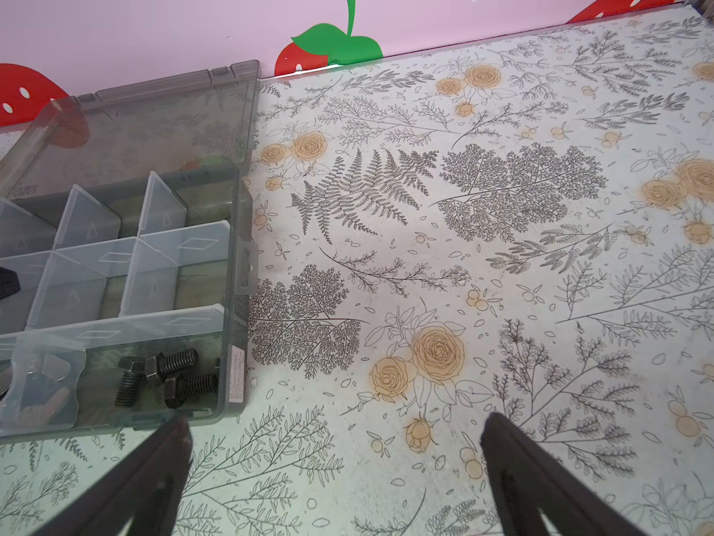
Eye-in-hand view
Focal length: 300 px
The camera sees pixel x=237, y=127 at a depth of 13.7 in.
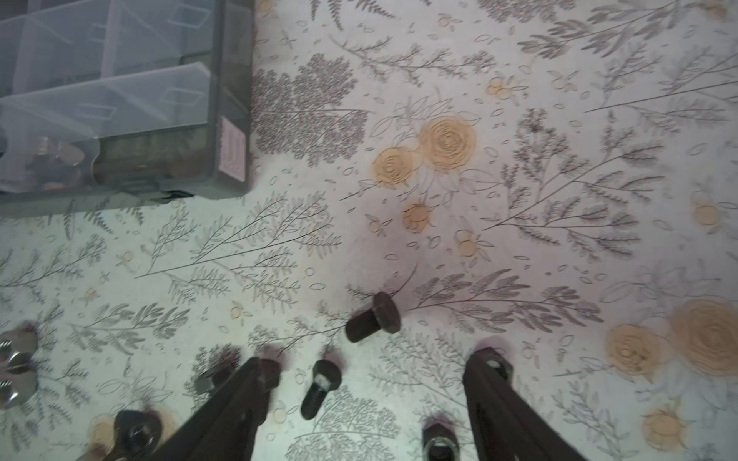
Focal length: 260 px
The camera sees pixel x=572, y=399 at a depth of 5.9 in.
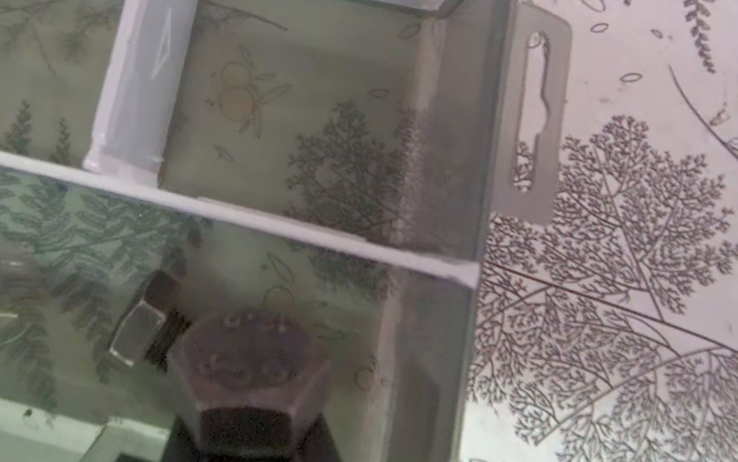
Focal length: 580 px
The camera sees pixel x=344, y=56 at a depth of 6.4 in.
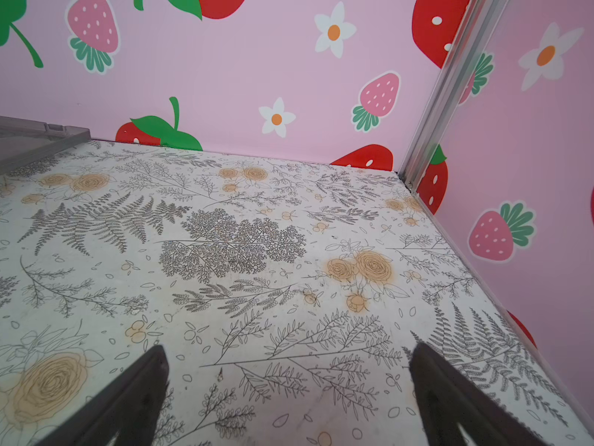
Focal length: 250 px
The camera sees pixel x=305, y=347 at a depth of 8.1 in.
